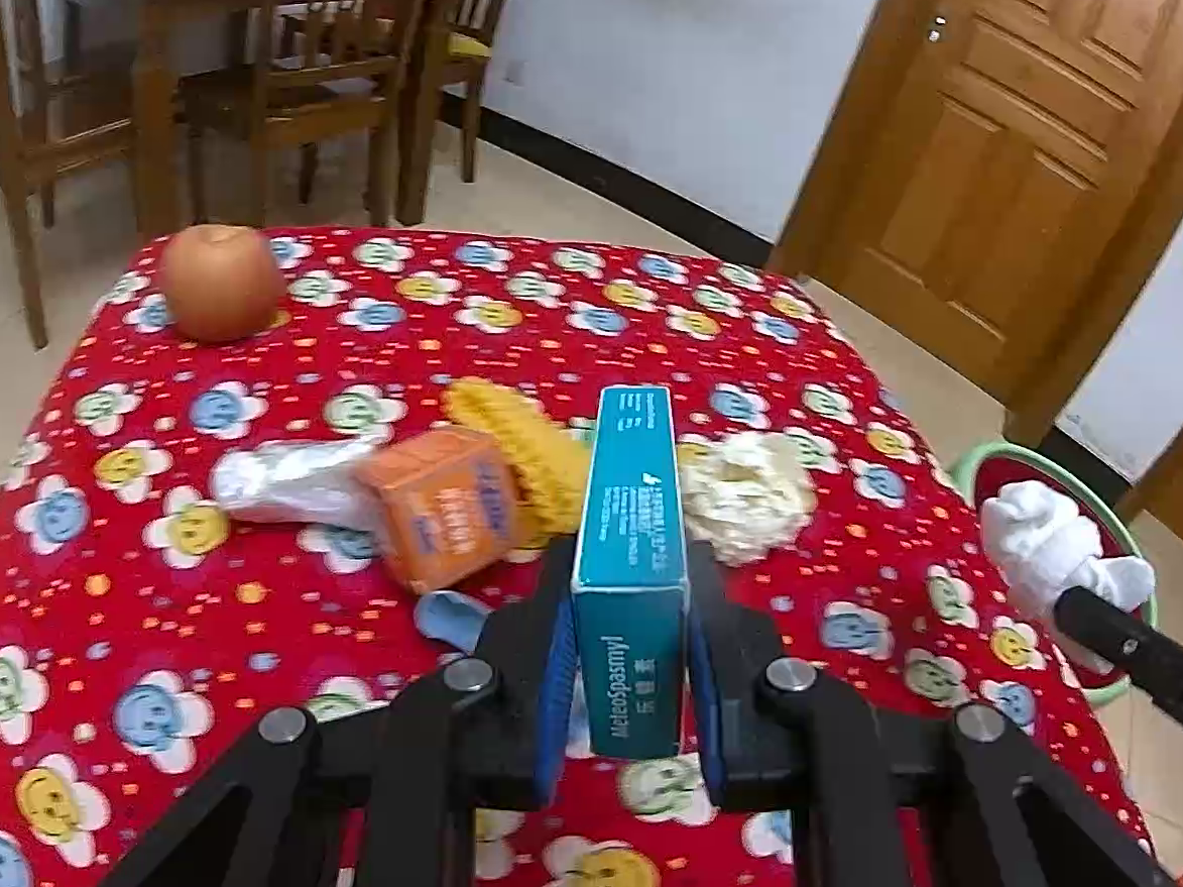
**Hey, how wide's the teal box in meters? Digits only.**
0.018

